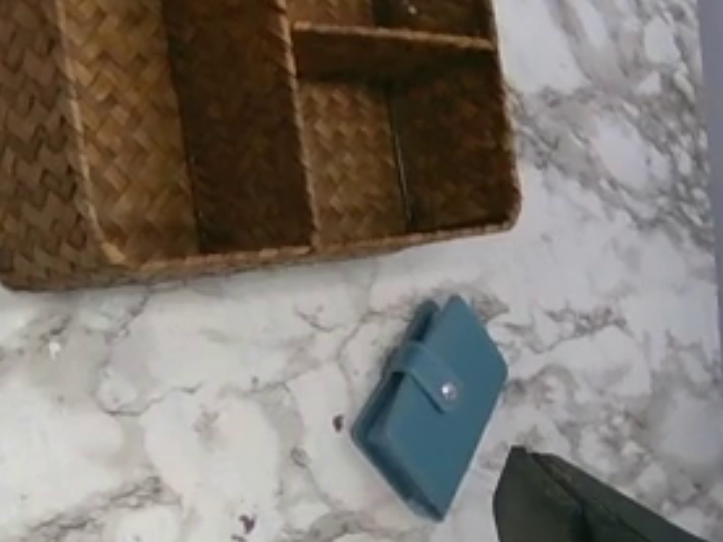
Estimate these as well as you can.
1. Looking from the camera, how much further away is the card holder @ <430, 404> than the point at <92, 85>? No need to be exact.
In this image, the card holder @ <430, 404> is behind the point at <92, 85> by roughly 11cm.
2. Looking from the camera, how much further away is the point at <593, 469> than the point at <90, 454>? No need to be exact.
In this image, the point at <593, 469> is behind the point at <90, 454> by roughly 28cm.
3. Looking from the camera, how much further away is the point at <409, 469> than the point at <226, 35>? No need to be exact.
In this image, the point at <409, 469> is behind the point at <226, 35> by roughly 8cm.
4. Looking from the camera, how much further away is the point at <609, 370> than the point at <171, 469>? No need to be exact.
In this image, the point at <609, 370> is behind the point at <171, 469> by roughly 28cm.
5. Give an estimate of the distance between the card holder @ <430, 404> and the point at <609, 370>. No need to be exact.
The vector from the card holder @ <430, 404> to the point at <609, 370> has a length of 23cm.
